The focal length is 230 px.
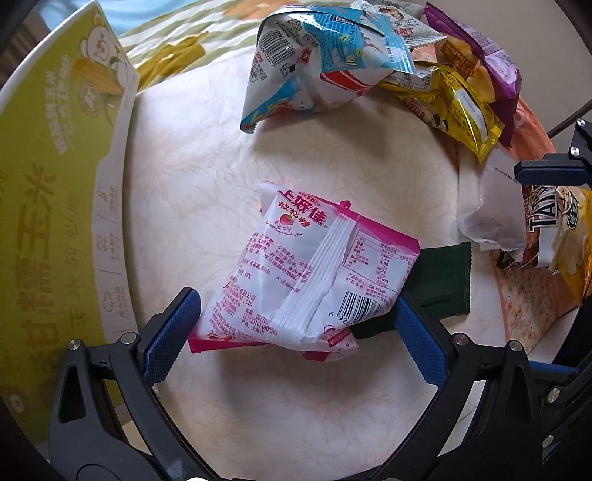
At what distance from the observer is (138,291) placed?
0.11 metres

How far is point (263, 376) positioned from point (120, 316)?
0.08 metres

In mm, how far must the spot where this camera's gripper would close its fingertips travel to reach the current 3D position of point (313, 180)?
64

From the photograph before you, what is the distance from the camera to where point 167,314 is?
0.253ft

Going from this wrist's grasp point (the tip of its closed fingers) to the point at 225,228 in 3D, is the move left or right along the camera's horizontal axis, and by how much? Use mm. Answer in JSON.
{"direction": "left", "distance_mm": 40}

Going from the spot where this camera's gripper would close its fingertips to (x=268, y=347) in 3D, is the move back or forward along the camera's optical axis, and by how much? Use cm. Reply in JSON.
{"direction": "back", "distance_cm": 2.1}

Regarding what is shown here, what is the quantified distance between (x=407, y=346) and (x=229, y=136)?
0.525ft

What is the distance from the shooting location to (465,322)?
111mm

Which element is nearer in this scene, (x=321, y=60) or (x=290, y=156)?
(x=321, y=60)

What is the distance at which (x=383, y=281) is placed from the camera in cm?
9.3

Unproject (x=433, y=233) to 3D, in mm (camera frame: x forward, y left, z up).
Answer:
(129, -89, -4)

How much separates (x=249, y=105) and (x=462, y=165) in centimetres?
16.6

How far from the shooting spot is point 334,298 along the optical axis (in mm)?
83

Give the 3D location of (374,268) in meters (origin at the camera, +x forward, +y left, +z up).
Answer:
(0.095, -0.035, -0.018)

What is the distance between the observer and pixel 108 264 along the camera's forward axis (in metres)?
0.09

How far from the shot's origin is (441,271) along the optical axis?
12.0 centimetres

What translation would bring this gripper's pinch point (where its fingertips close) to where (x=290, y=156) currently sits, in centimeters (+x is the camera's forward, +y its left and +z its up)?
(0.9, 0.3, 7.9)

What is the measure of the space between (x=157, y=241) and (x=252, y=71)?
0.12 meters

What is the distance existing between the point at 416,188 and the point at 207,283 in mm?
143

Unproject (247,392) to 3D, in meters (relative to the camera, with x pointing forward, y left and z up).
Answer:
(0.102, 0.027, -0.093)

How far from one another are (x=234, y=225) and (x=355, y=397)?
12.4 cm

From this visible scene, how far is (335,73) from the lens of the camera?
0.327ft

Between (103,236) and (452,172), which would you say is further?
(452,172)

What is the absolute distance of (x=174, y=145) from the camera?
0.458 ft
